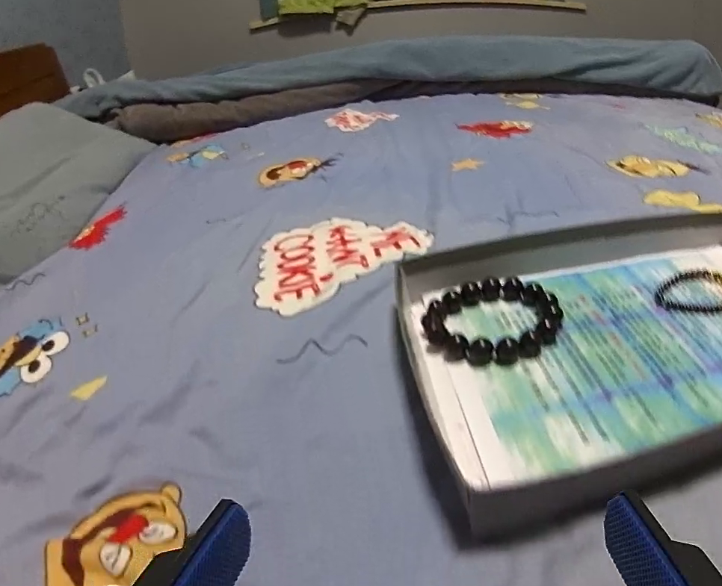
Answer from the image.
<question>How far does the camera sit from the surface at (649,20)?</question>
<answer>around 69.9 inches</answer>
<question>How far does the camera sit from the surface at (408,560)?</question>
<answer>around 6.4 inches</answer>
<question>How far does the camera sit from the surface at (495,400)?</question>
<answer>around 8.9 inches</answer>
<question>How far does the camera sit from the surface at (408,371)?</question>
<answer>around 10.2 inches</answer>
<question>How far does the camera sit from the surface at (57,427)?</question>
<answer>around 10.5 inches</answer>
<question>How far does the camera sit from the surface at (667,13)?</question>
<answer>around 67.7 inches</answer>
